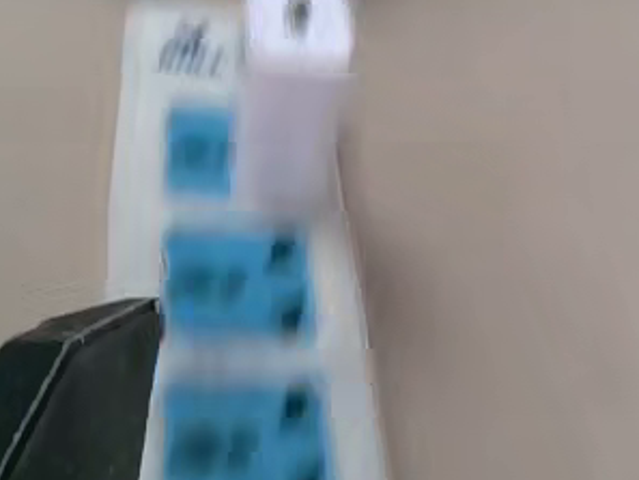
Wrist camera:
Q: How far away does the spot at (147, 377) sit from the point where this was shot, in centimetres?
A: 10.1
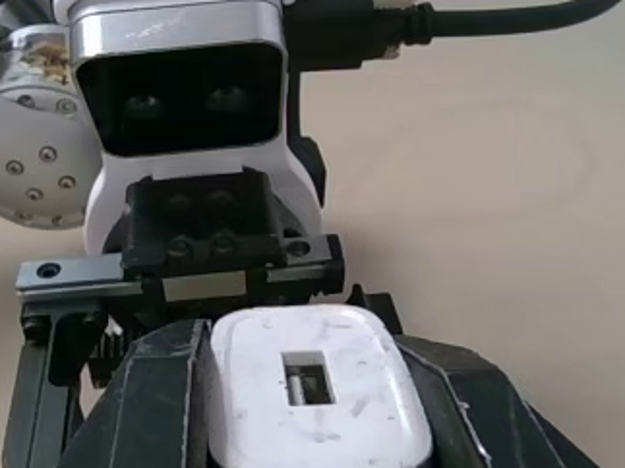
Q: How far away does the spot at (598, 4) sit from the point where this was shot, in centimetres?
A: 19.1
